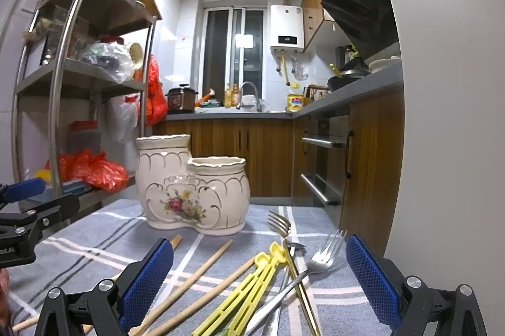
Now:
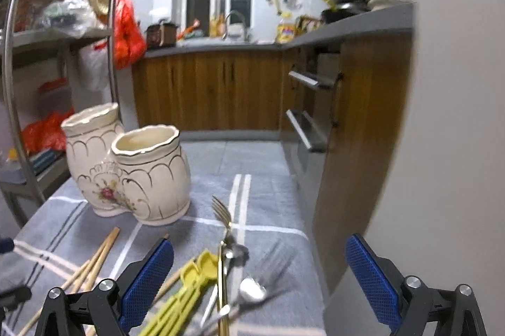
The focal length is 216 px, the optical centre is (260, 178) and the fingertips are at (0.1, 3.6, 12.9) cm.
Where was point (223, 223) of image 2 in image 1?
[278, 233]
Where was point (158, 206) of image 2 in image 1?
[227, 214]
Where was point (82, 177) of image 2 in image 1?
[154, 186]
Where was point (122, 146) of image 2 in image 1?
[200, 162]
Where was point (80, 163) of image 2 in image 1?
[155, 173]
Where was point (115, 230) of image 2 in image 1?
[178, 237]
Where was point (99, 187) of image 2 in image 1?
[169, 197]
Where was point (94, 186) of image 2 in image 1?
[164, 195]
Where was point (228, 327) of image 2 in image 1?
[305, 290]
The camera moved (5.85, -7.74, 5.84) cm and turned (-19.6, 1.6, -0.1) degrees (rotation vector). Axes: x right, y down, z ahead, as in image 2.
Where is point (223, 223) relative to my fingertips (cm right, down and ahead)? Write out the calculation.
In image 1: (278, 233)
Lens distortion: small
Without the rotation = (278, 233) rotated by (19.6, -1.6, 0.1) degrees = (271, 158)
Disparity in y = 158 - 223 = -65 px
Pixels from centre = 158 - 178 = -20 px
Depth = (focal length · move down - pixels from centre · move ahead) / disparity = (216 · (-7.74) - (-20) · 5.84) / (-65) = (-1671.84 - (-116.8)) / (-65) = -1555.04 / (-65) = 23.9 cm
Right of the camera ≈ -4.2 cm
Down from the camera ≈ 5.1 cm
From the fingertips = (right, down, depth) - fingertips = (-4.2, 5.1, 23.9) - (0.1, 3.6, 12.9) = (-4.3, 1.5, 11.0) cm
Between the fingers? no
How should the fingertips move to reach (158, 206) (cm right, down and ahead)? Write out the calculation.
In image 1: (227, 214)
Lens distortion: small
Without the rotation = (227, 214) rotated by (19.6, -1.6, 0.1) degrees = (221, 139)
Disparity in y = 139 - 206 = -67 px
Pixels from centre = 139 - 178 = -39 px
Depth = (focal length · move down - pixels from centre · move ahead) / disparity = (216 · (-7.74) - (-39) · 5.84) / (-67) = (-1671.84 - (-227.76)) / (-67) = -1444.08 / (-67) = 21.6 cm
Right of the camera ≈ -11.1 cm
Down from the camera ≈ 3.0 cm
From the fingertips = (right, down, depth) - fingertips = (-11.1, 3.0, 21.6) - (0.1, 3.6, 12.9) = (-11.2, -0.6, 8.7) cm
Between the fingers? no
